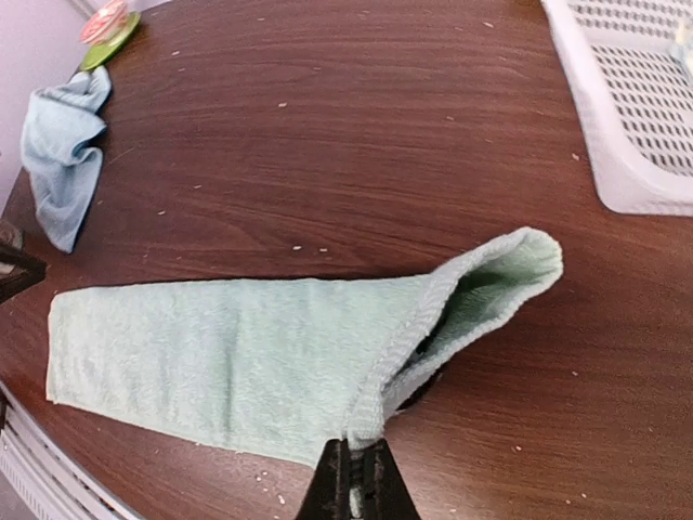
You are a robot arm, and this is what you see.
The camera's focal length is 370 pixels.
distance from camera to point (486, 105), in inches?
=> 10.8 in or so.
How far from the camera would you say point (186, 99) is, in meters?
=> Its depth is about 0.377 m.
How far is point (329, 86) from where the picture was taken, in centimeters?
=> 32.2 cm, roughly.
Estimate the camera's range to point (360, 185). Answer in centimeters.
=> 28.0 cm, roughly.
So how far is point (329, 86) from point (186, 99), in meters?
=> roughly 0.184 m
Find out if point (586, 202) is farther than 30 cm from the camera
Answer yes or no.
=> No
